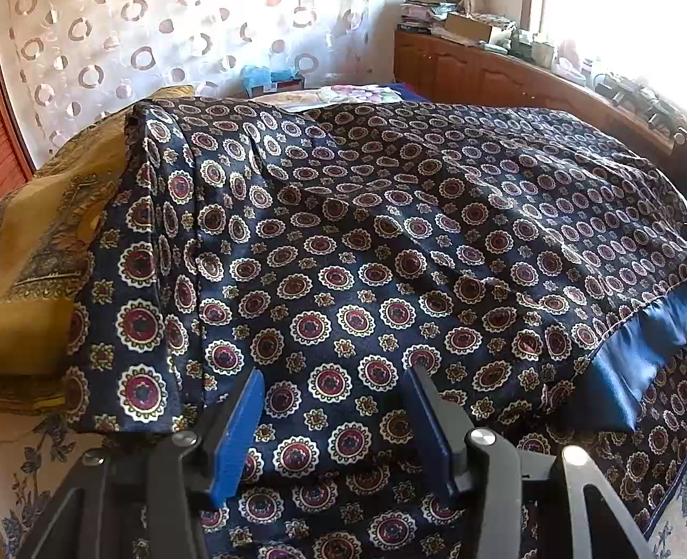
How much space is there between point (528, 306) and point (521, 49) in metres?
1.890

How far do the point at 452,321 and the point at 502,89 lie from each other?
1622 mm

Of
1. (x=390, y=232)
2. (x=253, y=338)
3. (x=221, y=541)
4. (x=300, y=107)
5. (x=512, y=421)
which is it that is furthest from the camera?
(x=300, y=107)

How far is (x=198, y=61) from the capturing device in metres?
1.375

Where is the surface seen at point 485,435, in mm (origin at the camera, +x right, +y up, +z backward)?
(36, -38, -69)

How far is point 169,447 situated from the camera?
6.0 centimetres

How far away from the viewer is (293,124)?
228 mm

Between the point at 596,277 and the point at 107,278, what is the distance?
0.237 metres

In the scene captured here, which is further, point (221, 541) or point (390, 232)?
point (390, 232)

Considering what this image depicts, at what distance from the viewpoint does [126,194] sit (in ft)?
0.351

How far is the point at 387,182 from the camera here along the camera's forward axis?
195mm

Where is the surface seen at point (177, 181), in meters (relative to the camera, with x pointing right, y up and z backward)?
(-0.078, 0.047, -0.137)

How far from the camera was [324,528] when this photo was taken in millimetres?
87

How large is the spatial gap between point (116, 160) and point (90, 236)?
73 mm

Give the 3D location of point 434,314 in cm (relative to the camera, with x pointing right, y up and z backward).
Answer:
(3.9, -1.5, -13.8)

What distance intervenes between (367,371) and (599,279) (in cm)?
15.0

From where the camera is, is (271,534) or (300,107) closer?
(271,534)

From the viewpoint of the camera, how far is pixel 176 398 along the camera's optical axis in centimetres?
8.3

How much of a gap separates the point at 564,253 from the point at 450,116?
0.575 feet

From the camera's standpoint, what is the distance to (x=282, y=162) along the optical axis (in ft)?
0.663

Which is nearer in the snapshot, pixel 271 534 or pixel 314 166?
pixel 271 534

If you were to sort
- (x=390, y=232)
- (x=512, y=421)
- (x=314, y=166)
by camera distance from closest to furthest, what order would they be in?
(x=512, y=421) → (x=390, y=232) → (x=314, y=166)

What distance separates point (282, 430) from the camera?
0.108 meters
